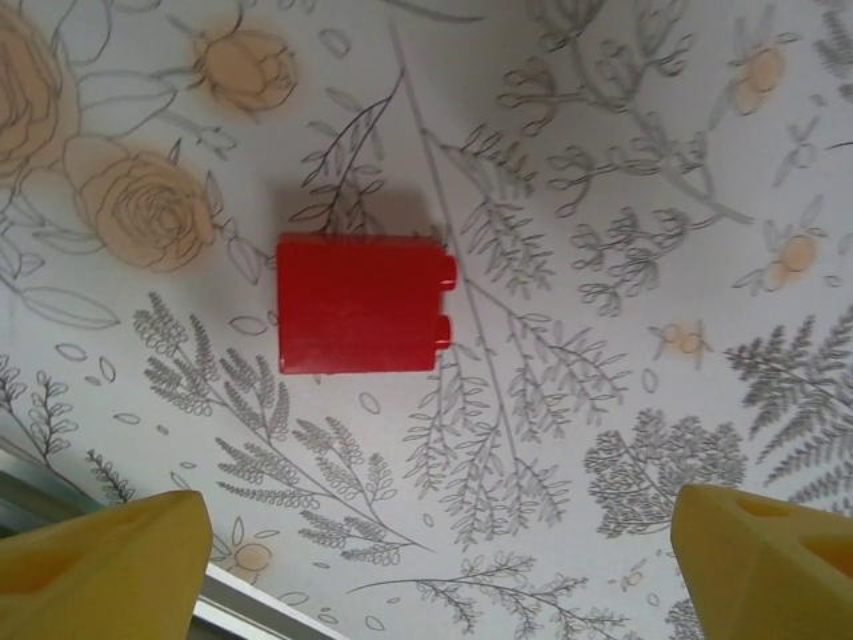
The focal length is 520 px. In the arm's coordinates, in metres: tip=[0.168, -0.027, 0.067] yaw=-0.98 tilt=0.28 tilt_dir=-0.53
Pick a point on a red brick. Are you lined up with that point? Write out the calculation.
Red brick: pixel (361, 304)
Where the gripper would land: (387, 379)
Offset right in the picture ≈ -0.007 m
Offset up in the picture ≈ 0.027 m
Picture right, in the arm's axes = (cos(yaw), sin(yaw)) = (cos(-0.98), sin(-0.98)) = (0.557, -0.830)
Picture up, in the arm's axes = (-sin(yaw), cos(yaw)) = (0.830, 0.557)
Move = offset right × picture right + offset up × picture up = -0.007 × (0.557, -0.830) + 0.027 × (0.830, 0.557) = (0.019, 0.021) m
New position = tip + move = (0.168, -0.027) + (0.019, 0.021) = (0.187, -0.006) m
Length of the move = √(0.019² + 0.021²) = 0.028 m
Lined up (within 0.02 m)? 0.028 ≥ 0.02, so no
